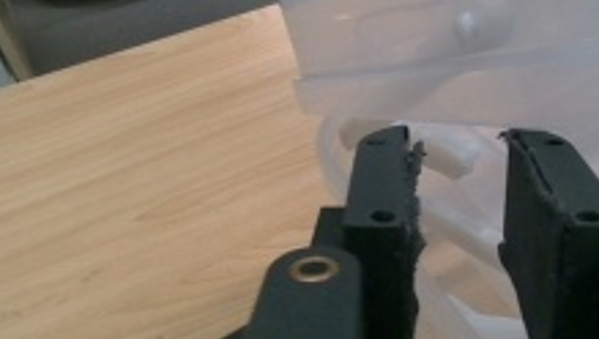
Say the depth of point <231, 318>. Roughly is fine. Around 0.30 m.
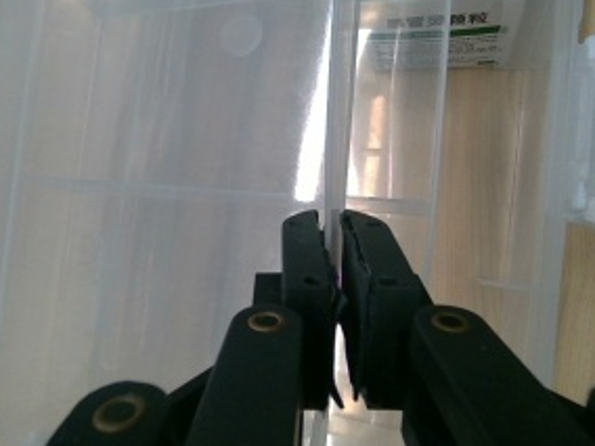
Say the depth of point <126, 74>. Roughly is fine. Around 0.21 m.
